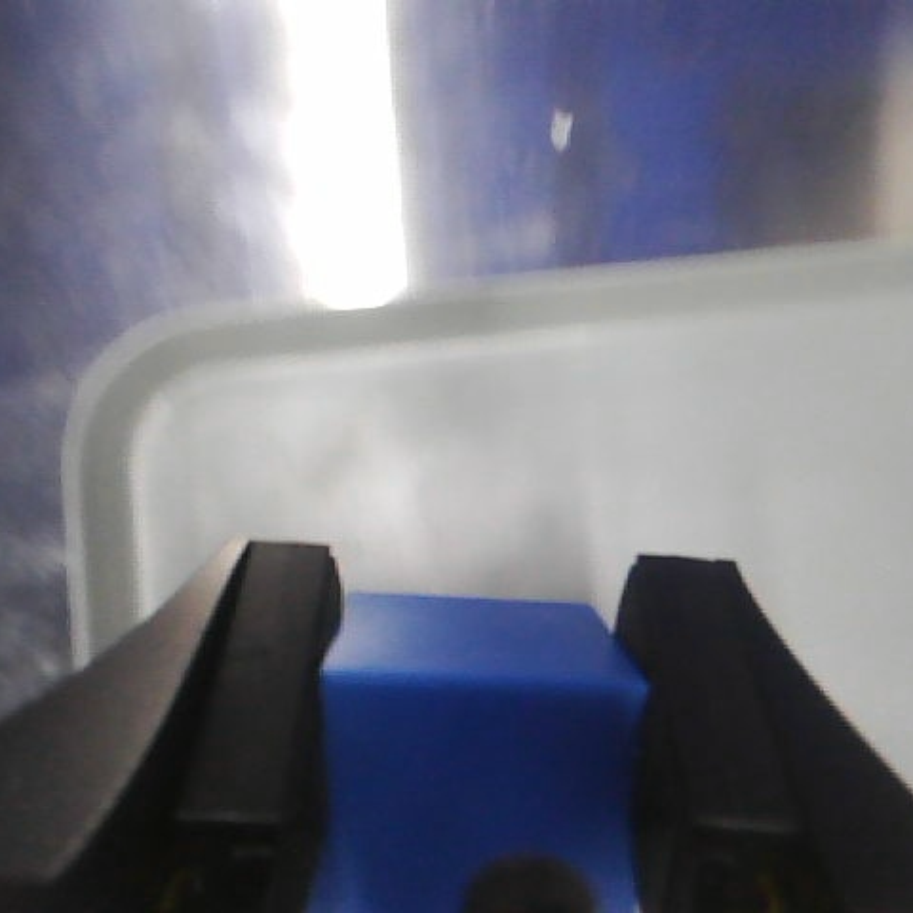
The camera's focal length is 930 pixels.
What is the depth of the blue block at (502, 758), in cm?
9.1
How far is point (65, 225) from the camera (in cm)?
23.1
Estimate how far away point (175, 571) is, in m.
0.218
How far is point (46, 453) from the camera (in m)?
0.223
